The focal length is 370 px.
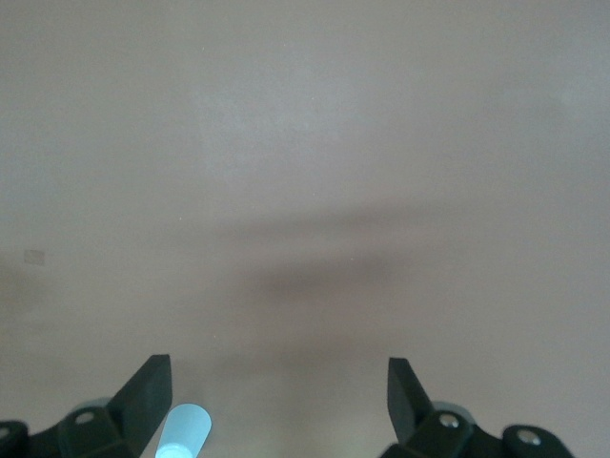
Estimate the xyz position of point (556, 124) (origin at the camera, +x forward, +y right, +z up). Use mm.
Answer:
(553, 377, 160)

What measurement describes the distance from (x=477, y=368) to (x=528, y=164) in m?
0.347

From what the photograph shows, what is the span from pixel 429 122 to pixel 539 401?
1.713 ft

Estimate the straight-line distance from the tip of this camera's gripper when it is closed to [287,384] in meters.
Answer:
0.497

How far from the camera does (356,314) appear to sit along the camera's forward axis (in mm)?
600

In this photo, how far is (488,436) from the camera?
0.108m

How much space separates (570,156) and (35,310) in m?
0.873

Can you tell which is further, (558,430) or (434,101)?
(558,430)

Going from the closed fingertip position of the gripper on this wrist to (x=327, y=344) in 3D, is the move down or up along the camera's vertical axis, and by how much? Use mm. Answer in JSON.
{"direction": "down", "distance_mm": 129}

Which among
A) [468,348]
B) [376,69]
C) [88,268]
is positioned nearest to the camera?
[376,69]

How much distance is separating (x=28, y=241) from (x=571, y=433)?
3.190ft

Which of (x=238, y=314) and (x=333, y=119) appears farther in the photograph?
(x=238, y=314)

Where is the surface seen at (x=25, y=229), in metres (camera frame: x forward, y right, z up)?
(0.558, -0.431, 0.002)

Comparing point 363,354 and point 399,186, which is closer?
point 399,186

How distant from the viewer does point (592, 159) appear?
56.5 cm

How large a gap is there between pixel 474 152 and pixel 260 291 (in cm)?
39.3

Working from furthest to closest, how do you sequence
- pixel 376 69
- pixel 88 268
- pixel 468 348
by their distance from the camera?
pixel 468 348, pixel 88 268, pixel 376 69

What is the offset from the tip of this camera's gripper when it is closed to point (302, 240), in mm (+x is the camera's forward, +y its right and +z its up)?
(411, 3, 44)

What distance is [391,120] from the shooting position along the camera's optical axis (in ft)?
1.788

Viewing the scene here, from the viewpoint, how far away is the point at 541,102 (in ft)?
1.792

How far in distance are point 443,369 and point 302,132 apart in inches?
17.99

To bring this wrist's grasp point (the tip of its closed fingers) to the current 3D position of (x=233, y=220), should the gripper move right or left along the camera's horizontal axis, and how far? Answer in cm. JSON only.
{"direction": "left", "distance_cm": 10.2}

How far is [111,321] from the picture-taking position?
0.590 meters

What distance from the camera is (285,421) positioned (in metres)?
0.633

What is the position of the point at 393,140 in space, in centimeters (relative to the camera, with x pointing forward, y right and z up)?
(55.0, 12.8, 13.4)

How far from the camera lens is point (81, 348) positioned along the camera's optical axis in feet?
1.958

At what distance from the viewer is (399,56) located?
52.9cm
